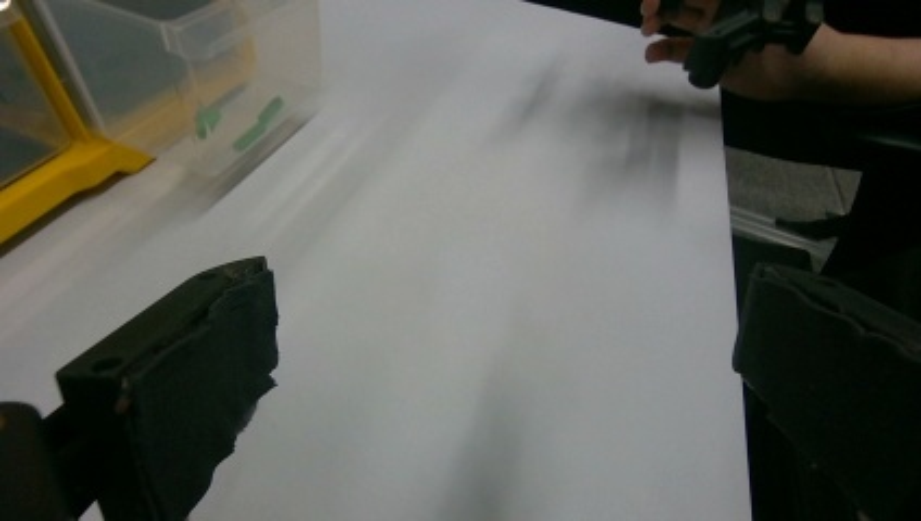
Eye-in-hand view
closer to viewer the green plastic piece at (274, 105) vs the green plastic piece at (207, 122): the green plastic piece at (207, 122)
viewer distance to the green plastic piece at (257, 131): 11 inches
